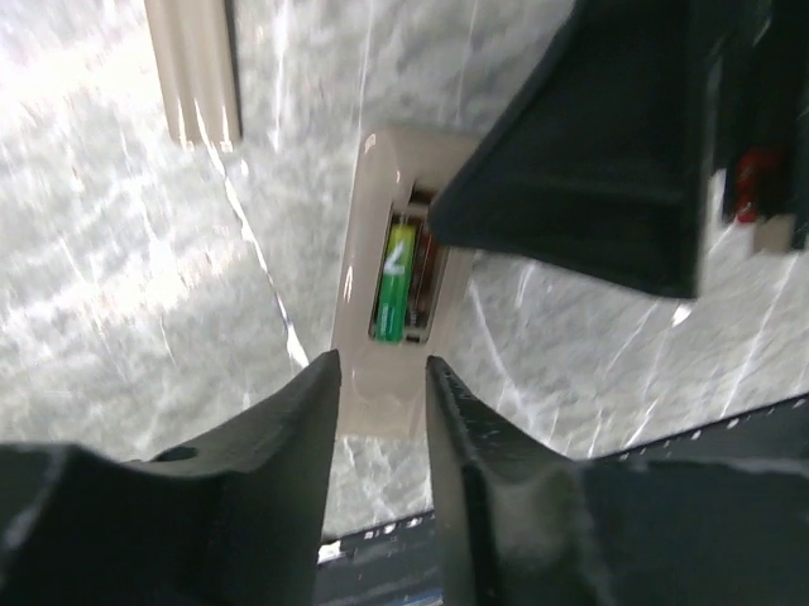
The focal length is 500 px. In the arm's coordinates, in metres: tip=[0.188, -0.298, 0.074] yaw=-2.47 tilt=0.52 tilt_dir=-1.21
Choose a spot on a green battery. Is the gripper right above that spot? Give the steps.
Green battery: pixel (397, 268)
Going straight down, the gripper lands at: (370, 312)
Gap right in the image: about 0.010 m
Gap up in the image: about 0.018 m
Image right, in the arm's axes = (cos(yaw), sin(yaw)) = (cos(-2.47), sin(-2.47)) = (-0.783, -0.622)
Image up, in the arm's axes = (-sin(yaw), cos(yaw)) = (0.622, -0.783)
Move = gap right * image right + gap up * image up = 0.010 * (-0.783, -0.622) + 0.018 * (0.622, -0.783) = (0.003, -0.020) m
Target = tip + move = (0.188, -0.298) + (0.003, -0.020) = (0.191, -0.318) m
Distance to move = sqrt(0.003^2 + (-0.020)^2) = 0.02022 m
Lined up (within 0.02 m)? 0.02022 >= 0.02, so no
